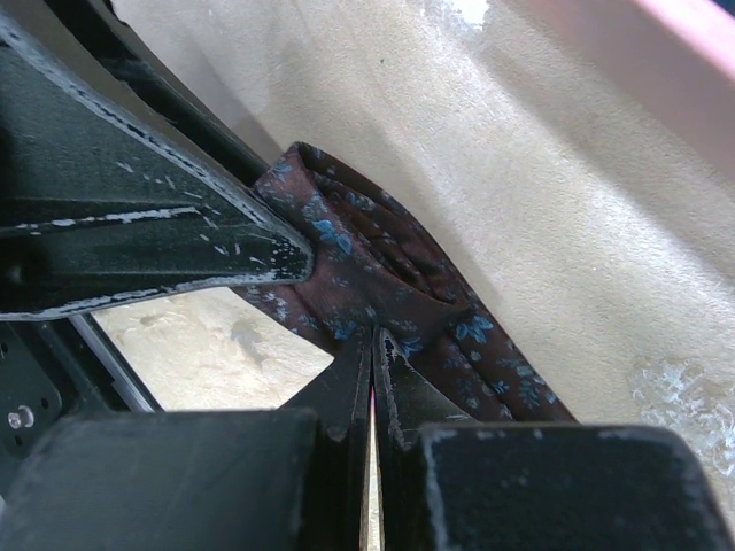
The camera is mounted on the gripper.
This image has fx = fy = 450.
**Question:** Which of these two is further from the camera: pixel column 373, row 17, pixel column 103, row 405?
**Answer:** pixel column 103, row 405

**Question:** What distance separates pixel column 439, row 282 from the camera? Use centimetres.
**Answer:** 15.2cm

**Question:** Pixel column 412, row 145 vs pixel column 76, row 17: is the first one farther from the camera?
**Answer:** yes

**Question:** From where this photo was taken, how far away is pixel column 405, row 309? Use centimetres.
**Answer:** 13.8cm

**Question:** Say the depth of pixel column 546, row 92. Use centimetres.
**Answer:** 14.0cm

